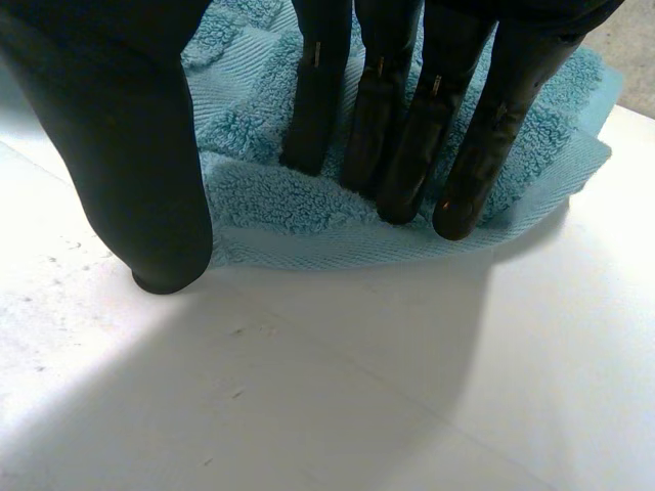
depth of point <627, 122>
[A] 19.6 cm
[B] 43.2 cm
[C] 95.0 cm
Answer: [B]
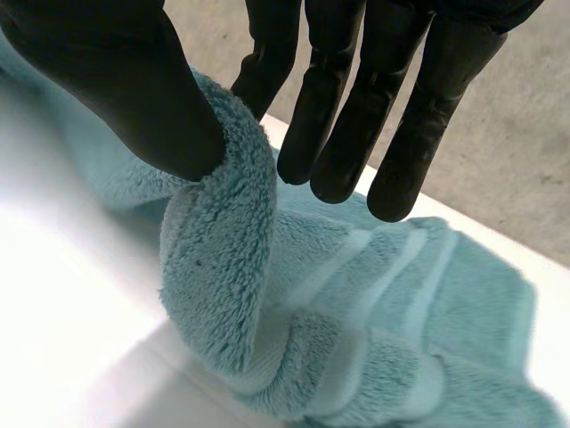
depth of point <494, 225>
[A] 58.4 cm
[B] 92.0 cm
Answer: [A]
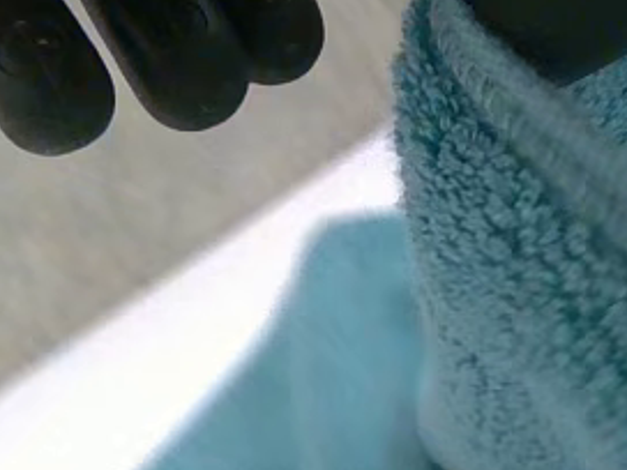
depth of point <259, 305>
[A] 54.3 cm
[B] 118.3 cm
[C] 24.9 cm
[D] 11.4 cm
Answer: [A]
